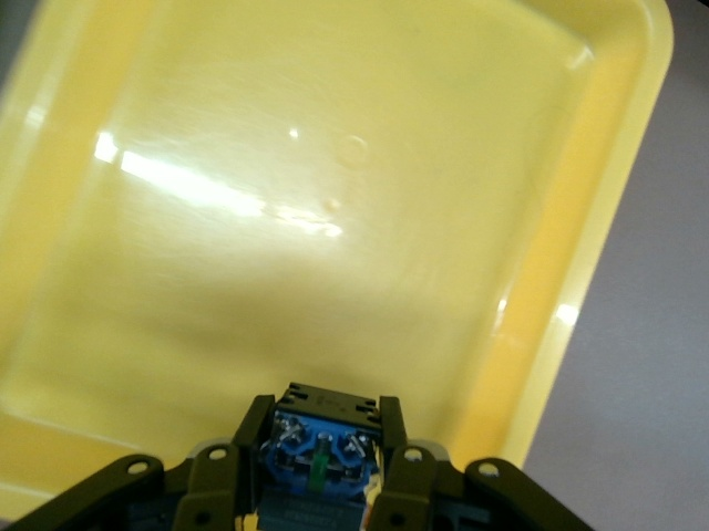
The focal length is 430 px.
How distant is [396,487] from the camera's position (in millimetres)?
102

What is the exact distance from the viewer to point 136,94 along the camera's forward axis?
0.193 m

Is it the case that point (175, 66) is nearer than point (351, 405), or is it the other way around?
point (351, 405)

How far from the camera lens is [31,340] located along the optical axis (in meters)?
0.188

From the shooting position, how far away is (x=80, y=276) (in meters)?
0.191

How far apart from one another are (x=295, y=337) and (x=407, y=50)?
0.517ft

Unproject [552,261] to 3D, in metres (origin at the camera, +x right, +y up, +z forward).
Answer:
(0.102, 0.003, 0.223)

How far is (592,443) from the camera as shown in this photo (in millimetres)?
252

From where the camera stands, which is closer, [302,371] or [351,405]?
[351,405]

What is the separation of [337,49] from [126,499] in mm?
203

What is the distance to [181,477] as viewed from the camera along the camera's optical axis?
0.372 ft

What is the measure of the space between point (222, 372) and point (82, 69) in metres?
0.143

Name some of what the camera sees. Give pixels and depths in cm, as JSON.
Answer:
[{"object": "button", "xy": [321, 448], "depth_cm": 13.0}]

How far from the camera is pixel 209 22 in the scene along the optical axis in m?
0.199

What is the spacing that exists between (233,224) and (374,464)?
128mm

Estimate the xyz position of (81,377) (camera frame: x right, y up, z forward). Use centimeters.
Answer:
(-12.5, -5.0, 19.3)

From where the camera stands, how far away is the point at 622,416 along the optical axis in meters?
0.257

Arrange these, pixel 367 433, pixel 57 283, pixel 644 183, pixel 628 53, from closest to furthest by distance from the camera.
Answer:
pixel 367 433, pixel 57 283, pixel 628 53, pixel 644 183
